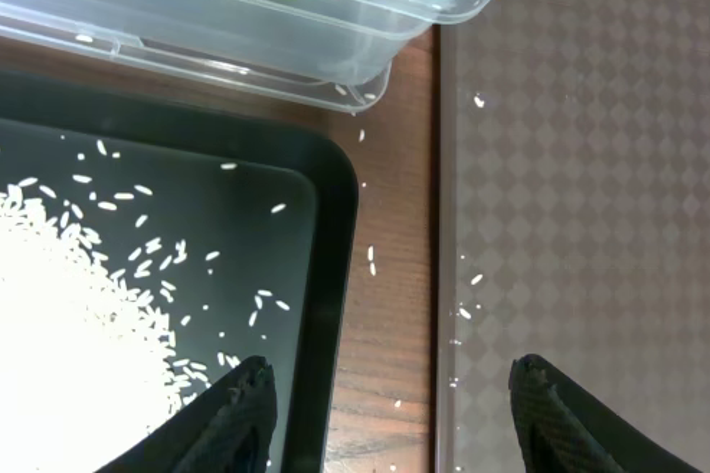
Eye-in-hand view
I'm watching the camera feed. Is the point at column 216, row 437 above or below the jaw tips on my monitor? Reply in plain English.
In the image, the point at column 216, row 437 is below the jaw tips.
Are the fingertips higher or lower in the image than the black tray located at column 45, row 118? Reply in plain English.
The fingertips are lower in the image.
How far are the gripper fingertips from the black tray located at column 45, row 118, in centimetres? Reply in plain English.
Around 18.2 cm, I'd say.
